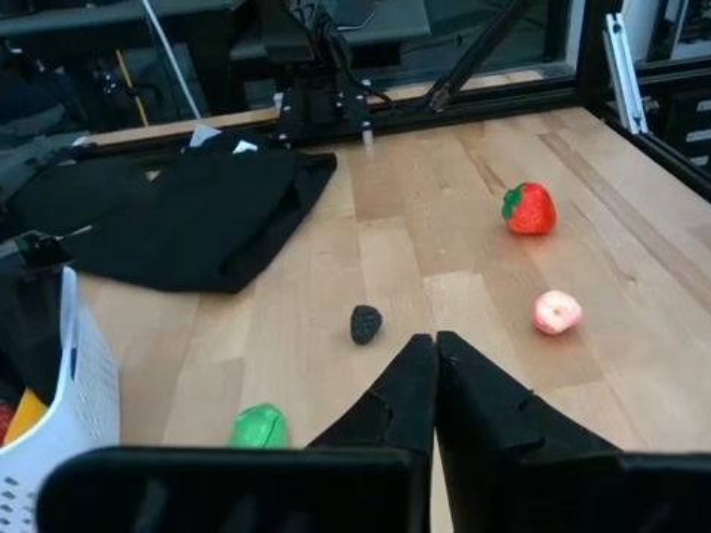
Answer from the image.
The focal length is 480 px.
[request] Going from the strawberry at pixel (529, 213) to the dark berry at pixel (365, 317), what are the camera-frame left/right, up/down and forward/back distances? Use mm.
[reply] 136 to the left / 82 down / 66 back
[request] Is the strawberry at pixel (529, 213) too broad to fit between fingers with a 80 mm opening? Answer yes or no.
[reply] no
